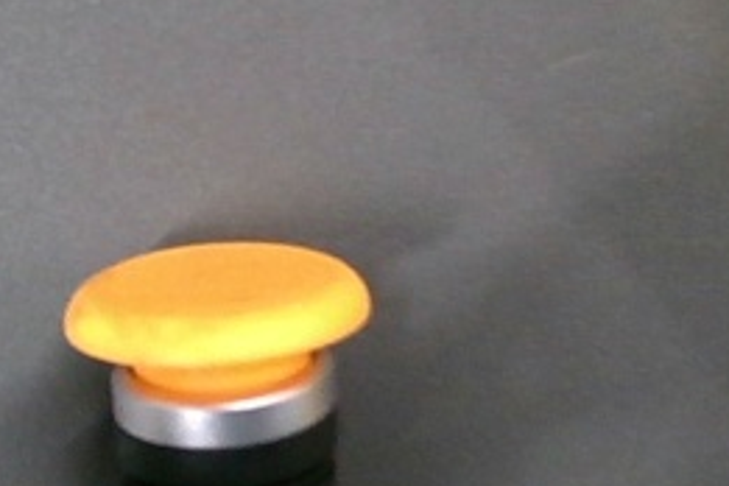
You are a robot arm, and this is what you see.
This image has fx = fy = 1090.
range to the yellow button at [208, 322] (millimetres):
131
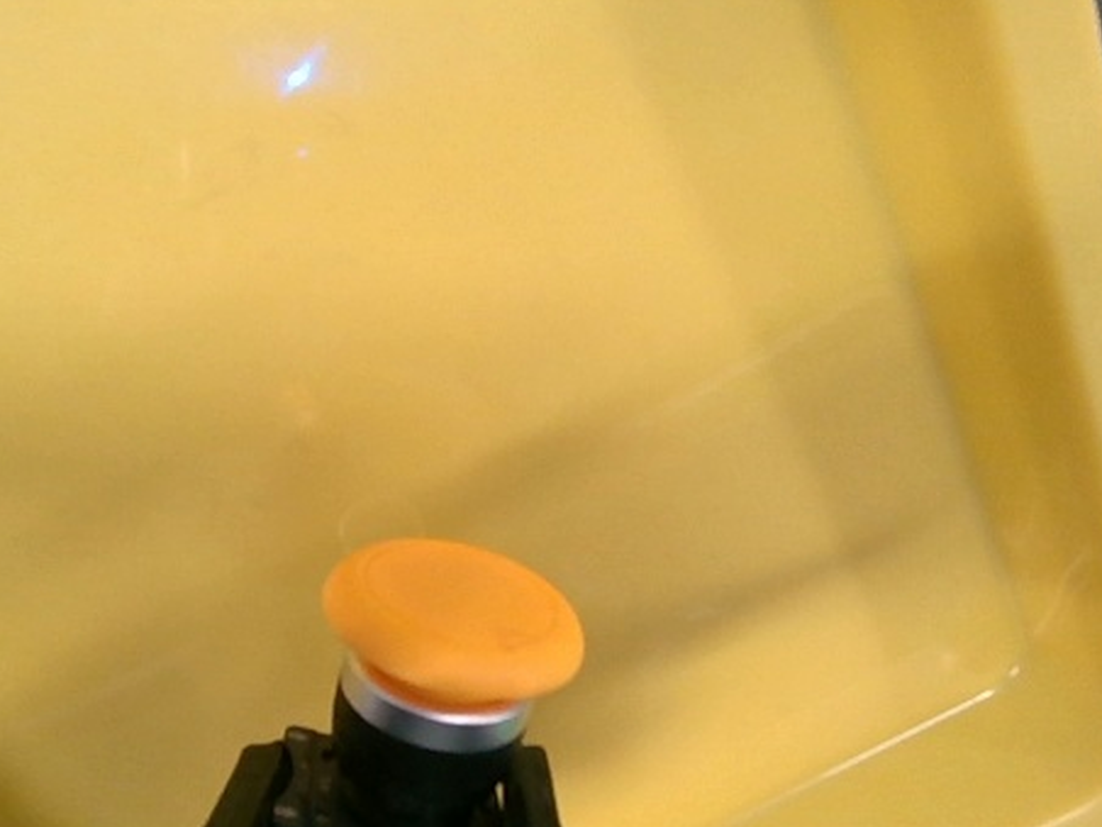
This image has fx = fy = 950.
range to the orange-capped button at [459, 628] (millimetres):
135
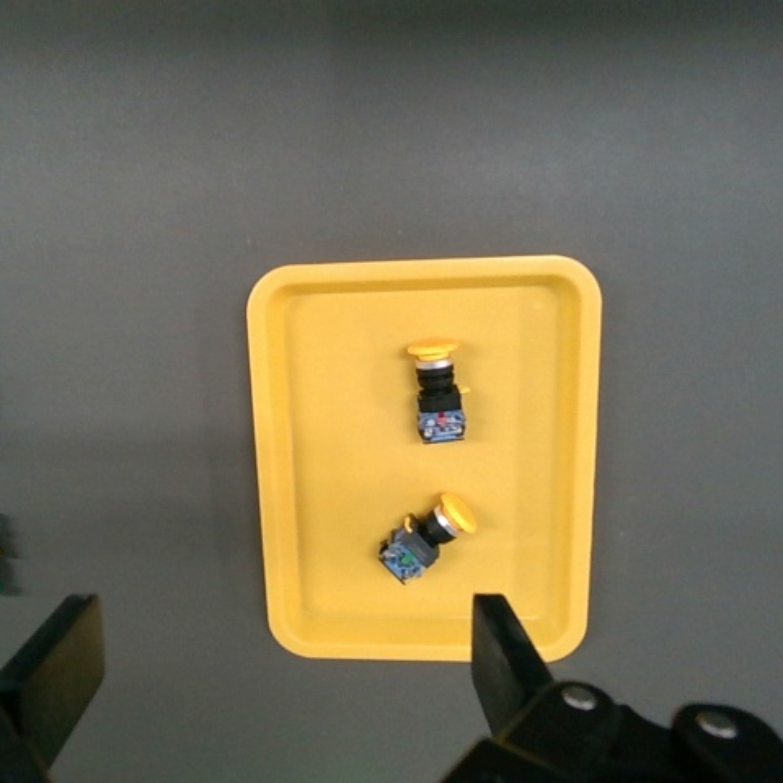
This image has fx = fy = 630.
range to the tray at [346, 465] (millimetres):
533
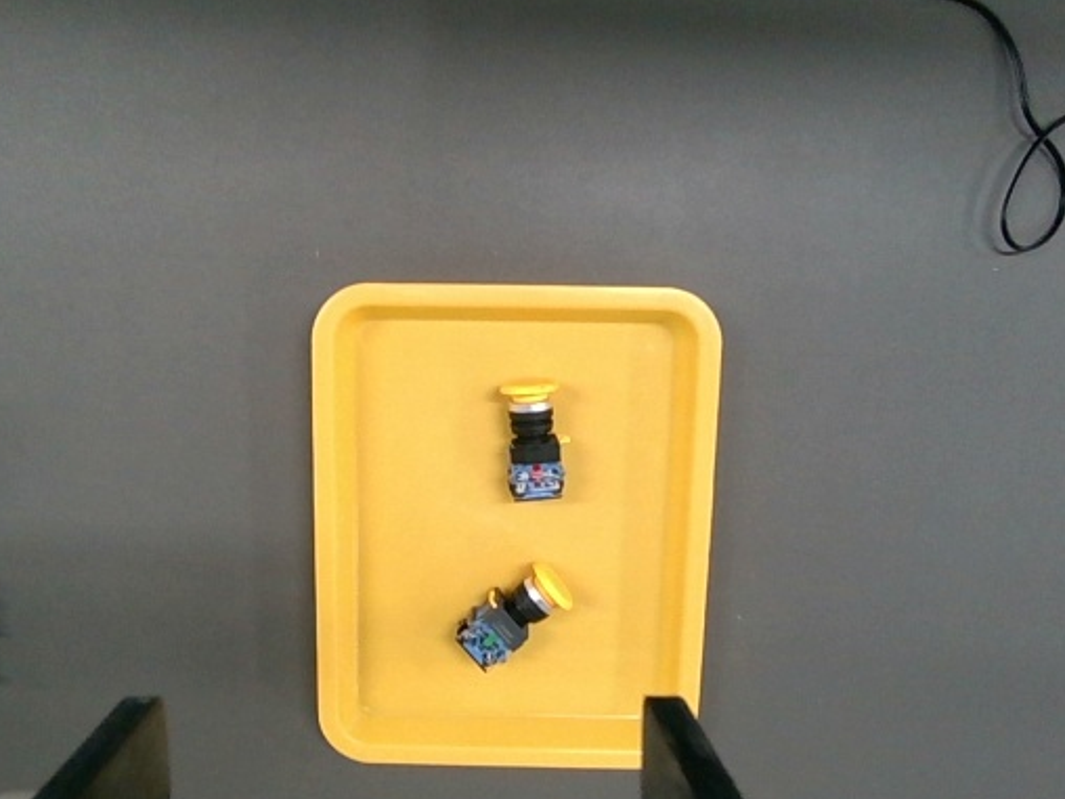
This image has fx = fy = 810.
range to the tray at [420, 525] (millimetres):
570
